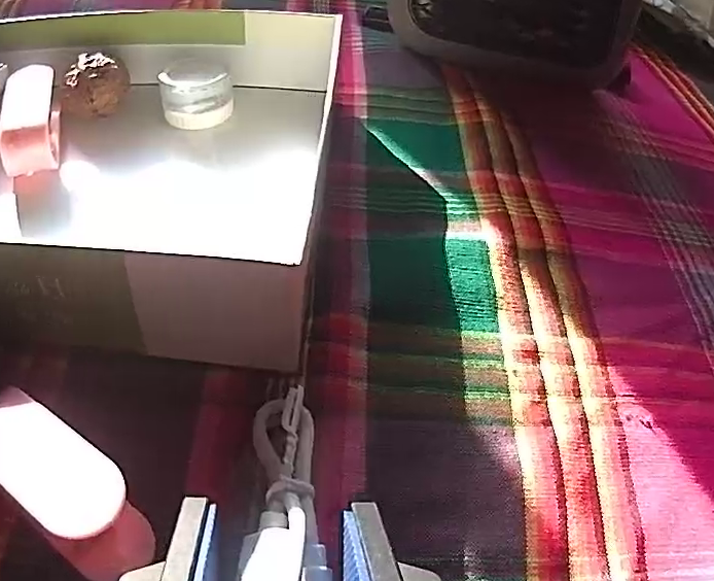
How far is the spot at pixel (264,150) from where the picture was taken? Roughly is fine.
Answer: 9 inches
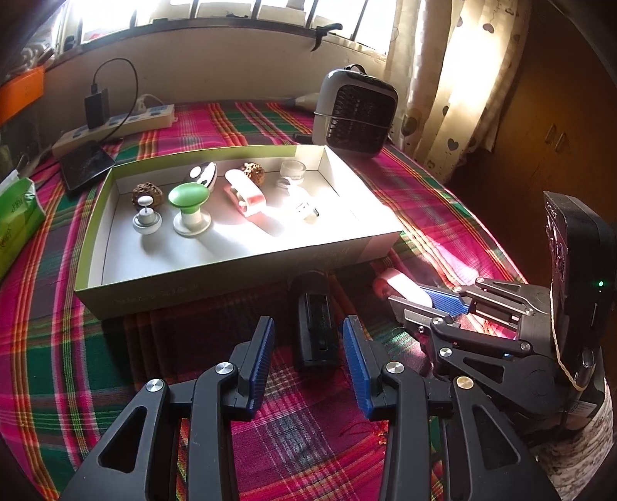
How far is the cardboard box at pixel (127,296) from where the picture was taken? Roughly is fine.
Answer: 4 inches
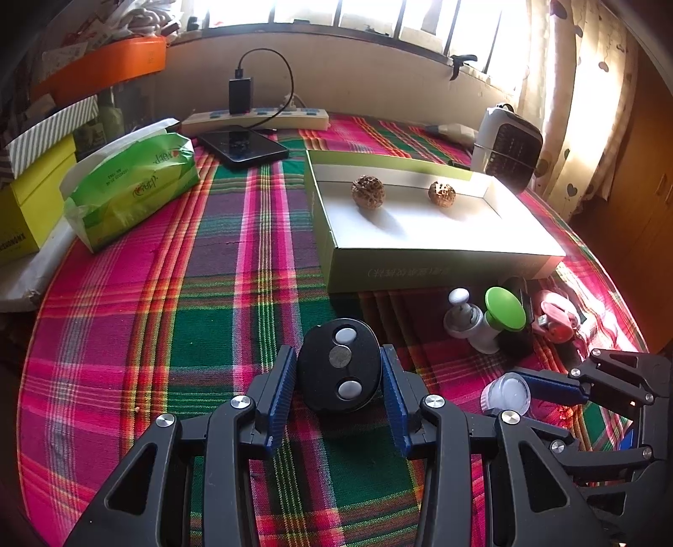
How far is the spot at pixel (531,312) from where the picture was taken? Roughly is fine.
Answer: 6 inches
